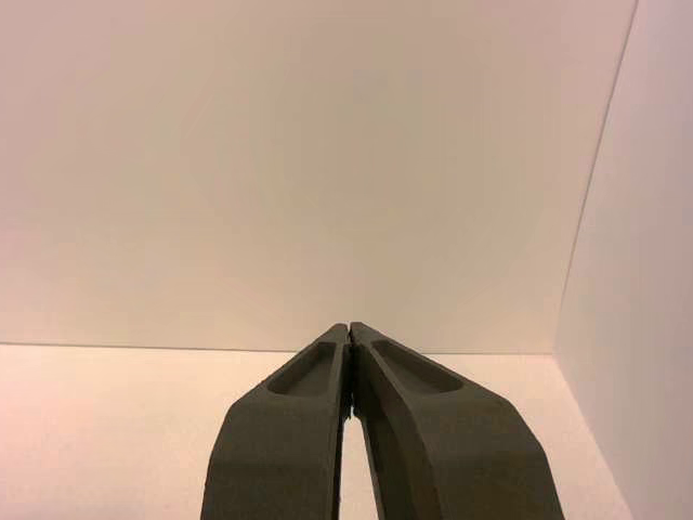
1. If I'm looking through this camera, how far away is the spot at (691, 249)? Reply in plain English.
Close to 40.6cm.
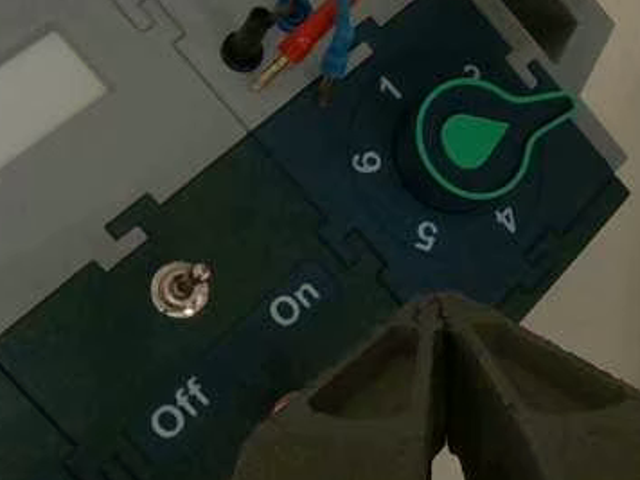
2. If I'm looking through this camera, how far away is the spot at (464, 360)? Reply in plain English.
Close to 11.7cm.
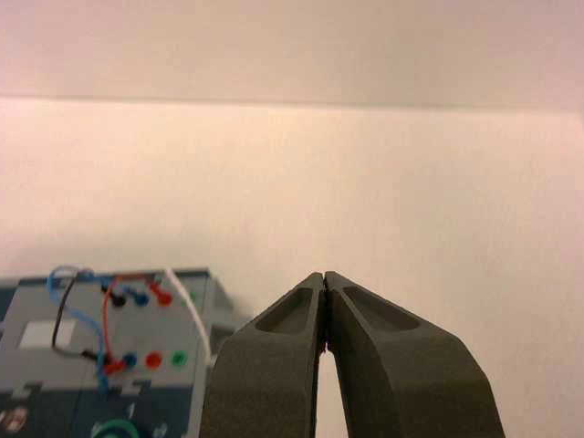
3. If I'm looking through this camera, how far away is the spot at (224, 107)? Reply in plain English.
Close to 64.7cm.
